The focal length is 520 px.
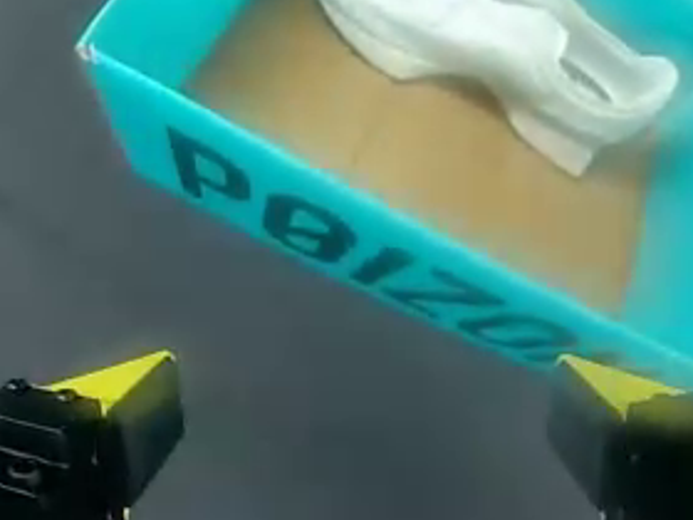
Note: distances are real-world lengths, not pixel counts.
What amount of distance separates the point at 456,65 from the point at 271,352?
0.798 ft

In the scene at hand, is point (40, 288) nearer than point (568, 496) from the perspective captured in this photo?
Yes

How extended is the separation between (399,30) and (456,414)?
28.3 cm

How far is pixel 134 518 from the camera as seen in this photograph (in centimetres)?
31.3

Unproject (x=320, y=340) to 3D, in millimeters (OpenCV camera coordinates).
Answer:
(-18, 56, 358)

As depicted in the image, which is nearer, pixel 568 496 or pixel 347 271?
pixel 347 271

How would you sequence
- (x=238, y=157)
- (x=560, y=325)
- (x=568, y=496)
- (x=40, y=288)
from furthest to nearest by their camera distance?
(x=568, y=496)
(x=40, y=288)
(x=560, y=325)
(x=238, y=157)

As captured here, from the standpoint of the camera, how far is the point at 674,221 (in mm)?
367

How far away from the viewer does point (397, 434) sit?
0.358 metres

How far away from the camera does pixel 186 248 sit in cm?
35.0

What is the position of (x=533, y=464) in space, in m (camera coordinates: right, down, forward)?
(0.143, 0.166, 0.373)

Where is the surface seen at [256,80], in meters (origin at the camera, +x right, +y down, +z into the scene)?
(-0.069, -0.132, 0.369)

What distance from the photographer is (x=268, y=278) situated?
14.11 inches

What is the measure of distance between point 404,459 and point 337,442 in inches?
1.97

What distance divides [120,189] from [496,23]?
0.945 feet

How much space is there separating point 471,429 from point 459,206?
0.169 meters

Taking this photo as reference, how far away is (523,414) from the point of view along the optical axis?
378 millimetres

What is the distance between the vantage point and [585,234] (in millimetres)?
404

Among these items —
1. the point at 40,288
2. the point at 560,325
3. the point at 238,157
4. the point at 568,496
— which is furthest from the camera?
the point at 568,496

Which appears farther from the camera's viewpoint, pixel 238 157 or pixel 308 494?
pixel 308 494

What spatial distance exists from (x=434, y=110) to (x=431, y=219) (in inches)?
3.50

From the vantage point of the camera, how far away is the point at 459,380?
0.372 m

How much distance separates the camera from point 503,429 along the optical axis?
0.373 m
